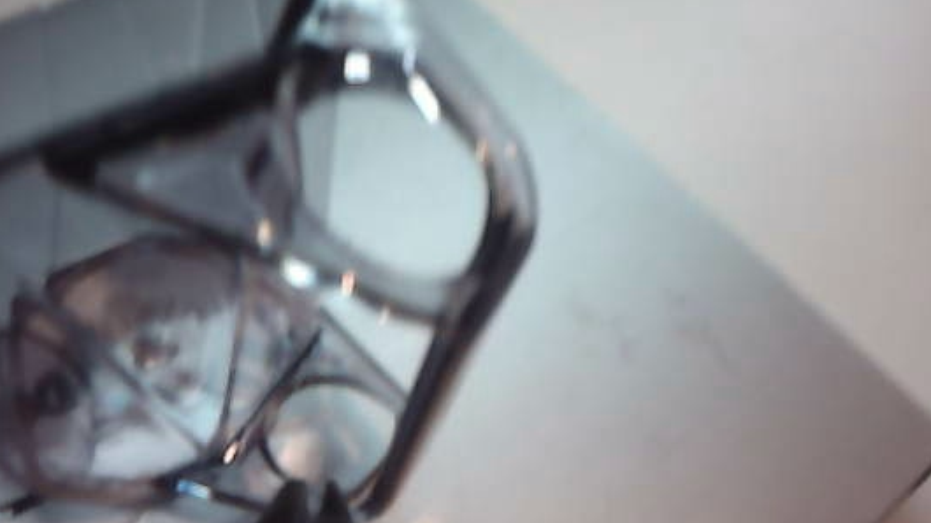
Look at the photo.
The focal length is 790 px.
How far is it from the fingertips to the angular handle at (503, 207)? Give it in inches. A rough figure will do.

5 in

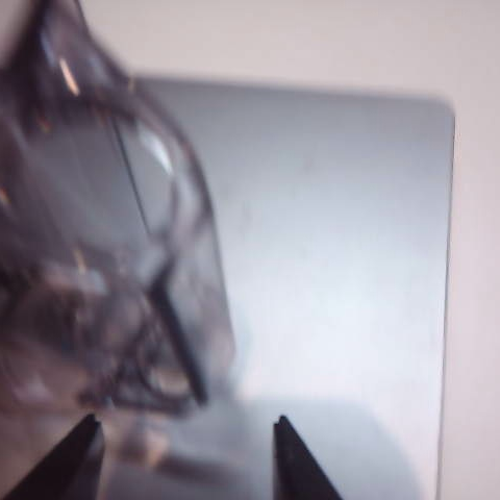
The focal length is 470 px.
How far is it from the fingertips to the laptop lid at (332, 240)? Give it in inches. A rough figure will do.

4 in

